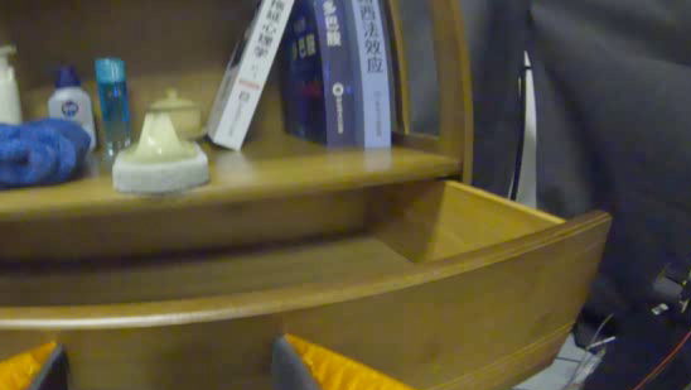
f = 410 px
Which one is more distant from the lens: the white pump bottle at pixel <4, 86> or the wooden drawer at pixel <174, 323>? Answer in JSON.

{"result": "white pump bottle"}

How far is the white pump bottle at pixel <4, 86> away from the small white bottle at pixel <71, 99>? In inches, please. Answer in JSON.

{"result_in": 3.9}

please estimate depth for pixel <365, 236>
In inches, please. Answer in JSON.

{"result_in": 19.1}

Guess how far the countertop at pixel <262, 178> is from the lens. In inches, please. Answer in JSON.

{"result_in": 12.5}

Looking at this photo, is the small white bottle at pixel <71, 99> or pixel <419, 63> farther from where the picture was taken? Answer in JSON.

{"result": "pixel <419, 63>"}

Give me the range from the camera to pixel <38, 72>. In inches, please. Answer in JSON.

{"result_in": 18.3}

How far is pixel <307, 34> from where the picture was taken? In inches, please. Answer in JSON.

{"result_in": 18.4}

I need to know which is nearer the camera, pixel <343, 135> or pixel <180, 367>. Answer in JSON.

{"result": "pixel <180, 367>"}

